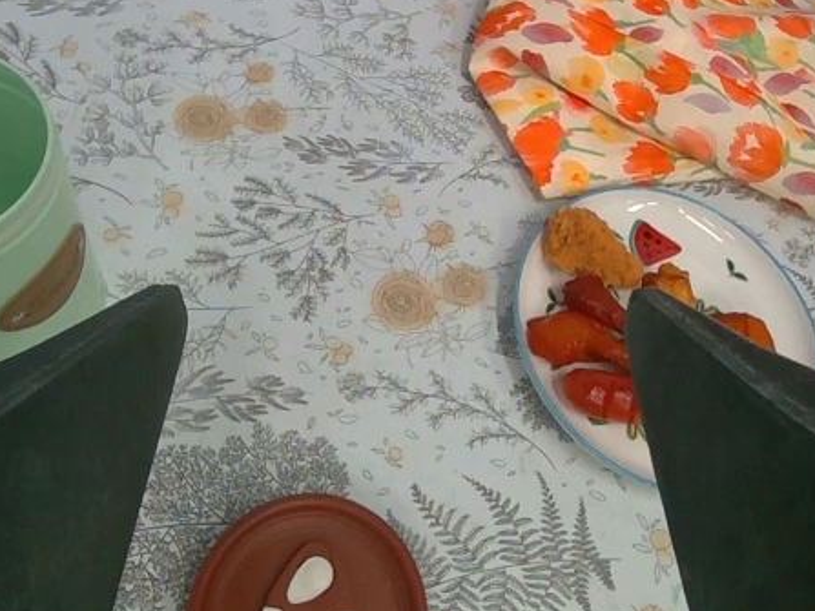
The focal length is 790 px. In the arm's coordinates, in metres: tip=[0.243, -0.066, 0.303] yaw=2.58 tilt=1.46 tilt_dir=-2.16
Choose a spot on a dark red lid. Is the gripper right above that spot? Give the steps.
Dark red lid: at (303, 528)
Going straight down, the gripper lands at: (307, 555)
Offset right in the picture ≈ -0.002 m
Offset up in the picture ≈ 0.013 m
Picture right, in the arm's axes = (cos(yaw), sin(yaw)) = (cos(2.58), sin(2.58)) = (-0.846, 0.533)
Picture up, in the arm's axes = (-sin(yaw), cos(yaw)) = (-0.533, -0.846)
Move = offset right * picture right + offset up * picture up = -0.002 * (-0.846, 0.533) + 0.013 * (-0.533, -0.846) = (-0.005, -0.012) m
Goal = tip + move = (0.243, -0.066) + (-0.005, -0.012) = (0.238, -0.078) m
Distance to move = sqrt((-0.005)^2 + (-0.012)^2) = 0.013 m
Lined up (within 0.02 m)? 0.013 < 0.02, so yes
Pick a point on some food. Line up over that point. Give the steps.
Food: at (582, 248)
Going straight down, the gripper lands at: (307, 555)
Offset right in the picture ≈ 0.156 m
Offset up in the picture ≈ 0.178 m
Picture right, in the arm's axes = (cos(yaw), sin(yaw)) = (cos(2.58), sin(2.58)) = (-0.846, 0.533)
Picture up, in the arm's axes = (-sin(yaw), cos(yaw)) = (-0.533, -0.846)
Move = offset right * picture right + offset up * picture up = 0.156 * (-0.846, 0.533) + 0.178 * (-0.533, -0.846) = (-0.227, -0.067) m
Goal = tip + move = (0.243, -0.066) + (-0.227, -0.067) = (0.016, -0.133) m
Distance to move = sqrt((-0.227)^2 + (-0.067)^2) = 0.237 m
Lined up before moving (within 0.02 m)? 0.237 >= 0.02, so no
